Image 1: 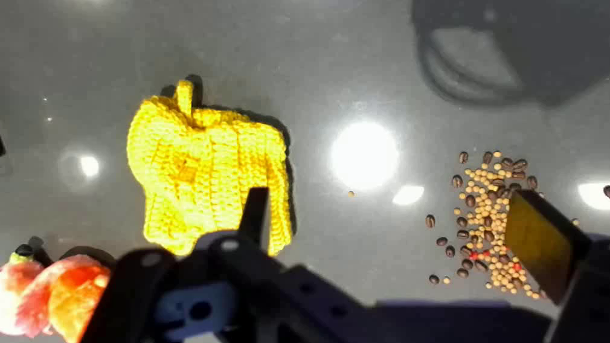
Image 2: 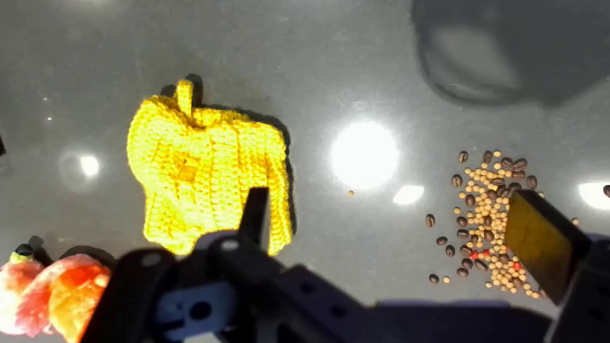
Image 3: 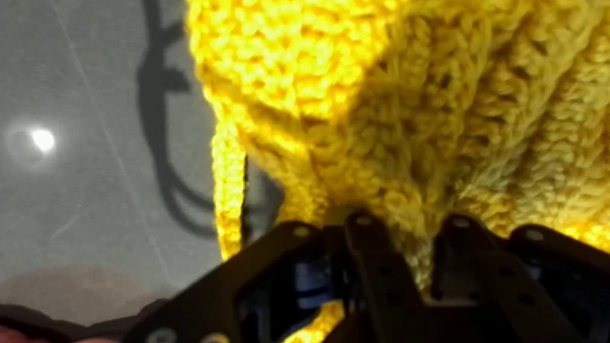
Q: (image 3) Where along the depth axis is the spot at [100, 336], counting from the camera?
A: 24.0 cm.
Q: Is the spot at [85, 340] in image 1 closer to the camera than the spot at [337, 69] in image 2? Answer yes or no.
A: Yes.
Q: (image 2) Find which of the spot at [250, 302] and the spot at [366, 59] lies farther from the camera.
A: The spot at [366, 59].
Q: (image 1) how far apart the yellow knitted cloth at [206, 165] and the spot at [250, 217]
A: 31.7 cm.
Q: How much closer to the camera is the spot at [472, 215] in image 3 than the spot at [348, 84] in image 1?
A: 27.8 cm.
